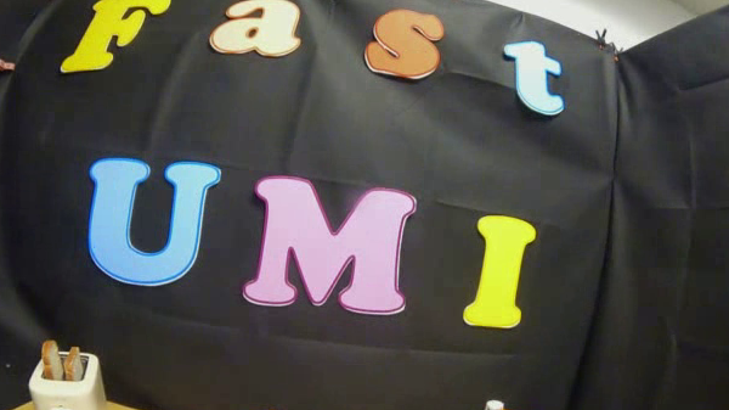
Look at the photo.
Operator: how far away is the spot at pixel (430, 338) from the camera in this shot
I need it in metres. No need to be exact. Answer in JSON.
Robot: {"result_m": 0.83}
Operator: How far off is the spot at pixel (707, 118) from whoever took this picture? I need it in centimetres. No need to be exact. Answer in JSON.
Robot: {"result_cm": 72}
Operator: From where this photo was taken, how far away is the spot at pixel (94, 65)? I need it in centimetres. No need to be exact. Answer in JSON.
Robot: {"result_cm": 82}
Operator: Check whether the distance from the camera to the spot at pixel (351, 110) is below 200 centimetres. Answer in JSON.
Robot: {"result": true}
